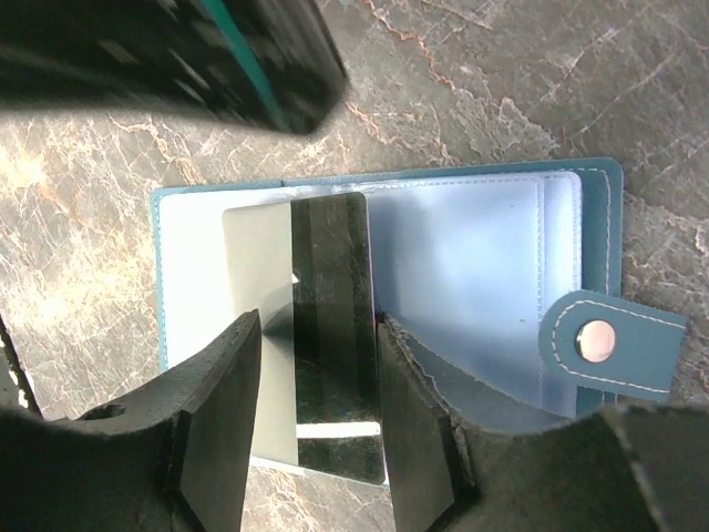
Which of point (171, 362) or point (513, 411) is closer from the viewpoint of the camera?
point (513, 411)

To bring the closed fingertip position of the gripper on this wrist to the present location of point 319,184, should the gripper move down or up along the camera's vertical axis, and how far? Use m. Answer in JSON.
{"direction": "up", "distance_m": 0.045}

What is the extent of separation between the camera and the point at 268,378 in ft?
0.509

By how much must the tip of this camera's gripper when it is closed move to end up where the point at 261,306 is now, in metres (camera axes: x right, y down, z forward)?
(-0.019, -0.004, 0.008)

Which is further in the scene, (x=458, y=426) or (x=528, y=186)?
(x=528, y=186)

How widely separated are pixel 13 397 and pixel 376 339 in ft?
0.671

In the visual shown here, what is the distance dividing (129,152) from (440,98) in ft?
0.406

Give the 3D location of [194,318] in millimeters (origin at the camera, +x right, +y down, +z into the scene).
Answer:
(-62, 20, 180)

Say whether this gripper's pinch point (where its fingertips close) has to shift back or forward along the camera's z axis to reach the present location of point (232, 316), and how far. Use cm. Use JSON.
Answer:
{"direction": "forward", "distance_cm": 2.3}

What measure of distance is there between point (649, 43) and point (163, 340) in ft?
0.615

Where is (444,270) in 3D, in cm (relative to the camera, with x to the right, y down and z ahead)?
(2.6, 0.1, 14.3)

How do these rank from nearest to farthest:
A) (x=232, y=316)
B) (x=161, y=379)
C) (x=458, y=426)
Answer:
(x=458, y=426) → (x=161, y=379) → (x=232, y=316)

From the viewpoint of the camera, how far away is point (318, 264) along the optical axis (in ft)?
0.485

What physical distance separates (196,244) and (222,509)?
11.0cm

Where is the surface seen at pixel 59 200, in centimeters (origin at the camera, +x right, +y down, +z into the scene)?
(-13.1, -2.9, 20.3)

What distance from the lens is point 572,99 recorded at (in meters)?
0.134

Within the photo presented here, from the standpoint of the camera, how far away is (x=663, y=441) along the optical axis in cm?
3.4

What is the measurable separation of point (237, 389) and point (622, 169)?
11.3cm

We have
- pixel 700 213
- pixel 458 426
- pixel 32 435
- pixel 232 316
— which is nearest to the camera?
pixel 32 435

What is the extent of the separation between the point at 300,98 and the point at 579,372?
0.287 feet

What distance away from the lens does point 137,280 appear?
0.194m

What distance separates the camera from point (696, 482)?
3.2cm

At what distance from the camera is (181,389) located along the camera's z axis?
8.3cm

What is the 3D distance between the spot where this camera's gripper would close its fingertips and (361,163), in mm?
53

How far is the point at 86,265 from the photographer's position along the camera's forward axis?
0.664 ft

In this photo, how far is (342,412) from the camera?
0.485ft

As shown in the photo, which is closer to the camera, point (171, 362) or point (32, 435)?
point (32, 435)
